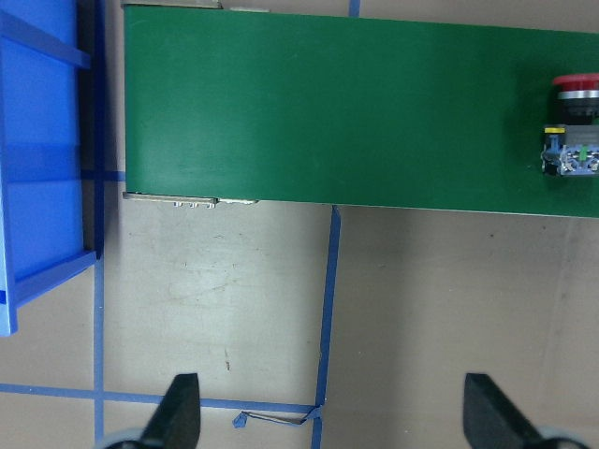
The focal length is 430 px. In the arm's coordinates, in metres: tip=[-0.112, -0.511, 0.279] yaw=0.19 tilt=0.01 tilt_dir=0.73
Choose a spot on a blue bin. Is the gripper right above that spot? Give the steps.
Blue bin: at (42, 253)
Going straight down, the gripper lands at: (314, 252)
Offset right in the image ≈ -0.231 m
Offset up in the image ≈ 0.017 m
Image right, in the arm's axes = (cos(yaw), sin(yaw)) = (cos(0.19), sin(0.19)) = (0.982, 0.189)
Image up, in the arm's axes = (-sin(yaw), cos(yaw)) = (-0.189, 0.982)
Move = offset right × image right + offset up × image up = -0.231 × (0.982, 0.189) + 0.017 × (-0.189, 0.982) = (-0.230, -0.027) m
New position = tip + move = (-0.112, -0.511) + (-0.230, -0.027) = (-0.342, -0.538) m
Length of the move = √((-0.230)² + (-0.027)²) = 0.232 m
Lined up (within 0.02 m)? 0.232 ≥ 0.02, so no
